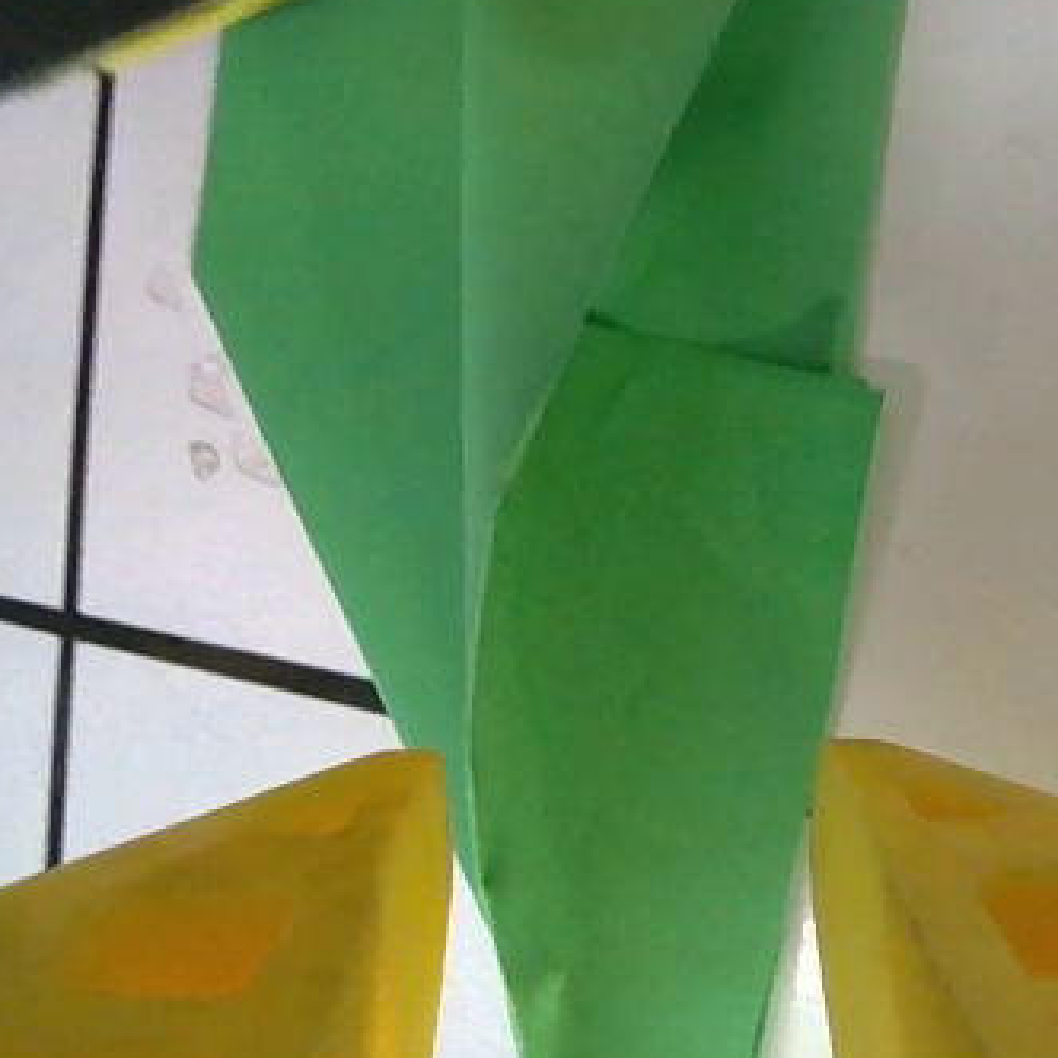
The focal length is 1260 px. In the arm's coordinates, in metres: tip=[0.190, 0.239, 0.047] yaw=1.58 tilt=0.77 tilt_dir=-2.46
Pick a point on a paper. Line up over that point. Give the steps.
Paper: pixel (664, 594)
Spot straight below the gripper: (823, 731)
Offset right in the image ≈ -0.017 m
Offset up in the image ≈ 0.013 m
Image right, in the arm's axes = (cos(yaw), sin(yaw)) = (cos(1.58), sin(1.58)) = (-0.009, 1.000)
Image up, in the arm's axes = (-sin(yaw), cos(yaw)) = (-1.000, -0.009)
Move = offset right * image right + offset up * image up = -0.017 * (-0.009, 1.000) + 0.013 * (-1.000, -0.009) = (-0.013, -0.017) m
Target = tip + move = (0.190, 0.239) + (-0.013, -0.017) = (0.177, 0.222) m
Distance to move = sqrt((-0.013)^2 + (-0.017)^2) = 0.021 m
Lined up already (within 0.02 m)? 0.021 >= 0.02, so no
